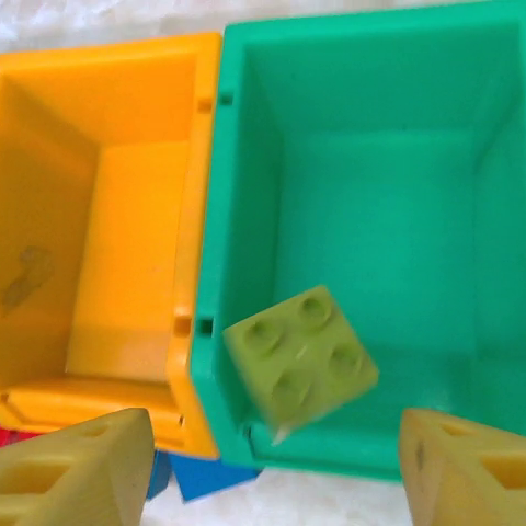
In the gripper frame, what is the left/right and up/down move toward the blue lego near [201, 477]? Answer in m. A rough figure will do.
0.03 metres left, 0.10 metres down

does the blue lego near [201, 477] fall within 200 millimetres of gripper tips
yes

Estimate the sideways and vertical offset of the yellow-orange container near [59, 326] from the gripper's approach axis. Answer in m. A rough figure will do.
0.12 metres left, 0.06 metres down

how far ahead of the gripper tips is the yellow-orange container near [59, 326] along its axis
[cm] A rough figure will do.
roughly 14 centimetres

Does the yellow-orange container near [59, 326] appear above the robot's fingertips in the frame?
yes

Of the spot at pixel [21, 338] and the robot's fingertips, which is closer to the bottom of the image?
the robot's fingertips

